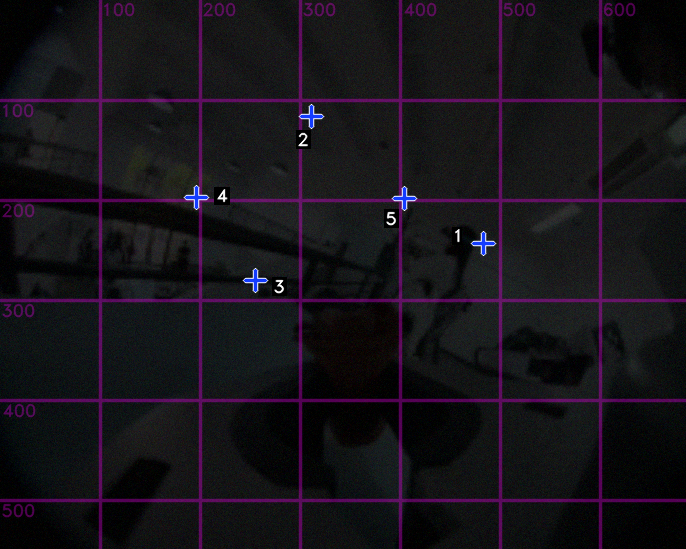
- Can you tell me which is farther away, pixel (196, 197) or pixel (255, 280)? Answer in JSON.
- {"result": "pixel (196, 197)"}
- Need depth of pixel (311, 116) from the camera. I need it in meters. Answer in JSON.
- {"result_m": 3.17}
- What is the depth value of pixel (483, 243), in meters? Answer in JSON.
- {"result_m": 3.14}
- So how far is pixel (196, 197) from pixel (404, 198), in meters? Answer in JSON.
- {"result_m": 7.11}
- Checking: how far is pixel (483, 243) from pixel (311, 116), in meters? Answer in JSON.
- {"result_m": 4.89}
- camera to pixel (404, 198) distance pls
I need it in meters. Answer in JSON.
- {"result_m": 3.99}
